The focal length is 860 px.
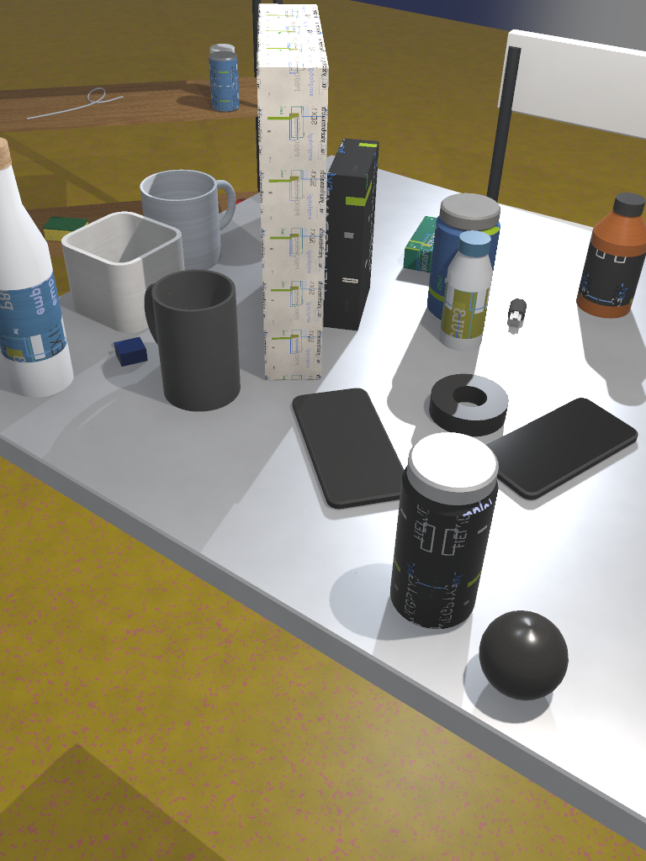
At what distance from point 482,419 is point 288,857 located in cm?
88.5

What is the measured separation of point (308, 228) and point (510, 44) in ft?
4.465

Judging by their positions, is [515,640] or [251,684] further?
[251,684]

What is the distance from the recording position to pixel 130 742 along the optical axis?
4.780 ft

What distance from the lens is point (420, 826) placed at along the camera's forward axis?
1.356 m

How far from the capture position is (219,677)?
5.122 ft

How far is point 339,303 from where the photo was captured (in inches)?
35.00

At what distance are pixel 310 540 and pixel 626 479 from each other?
28.0 centimetres

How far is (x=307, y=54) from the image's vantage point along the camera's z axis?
0.675m

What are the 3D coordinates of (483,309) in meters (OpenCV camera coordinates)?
(0.160, -0.121, 0.857)

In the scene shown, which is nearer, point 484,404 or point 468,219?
point 484,404

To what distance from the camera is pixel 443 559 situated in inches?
21.84

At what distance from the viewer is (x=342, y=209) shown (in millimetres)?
824

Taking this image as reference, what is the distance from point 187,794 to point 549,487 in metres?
0.957

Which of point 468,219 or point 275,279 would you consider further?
point 468,219

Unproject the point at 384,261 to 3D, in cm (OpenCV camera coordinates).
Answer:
(7.4, -20.2, 102.6)

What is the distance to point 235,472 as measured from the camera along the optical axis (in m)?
0.731
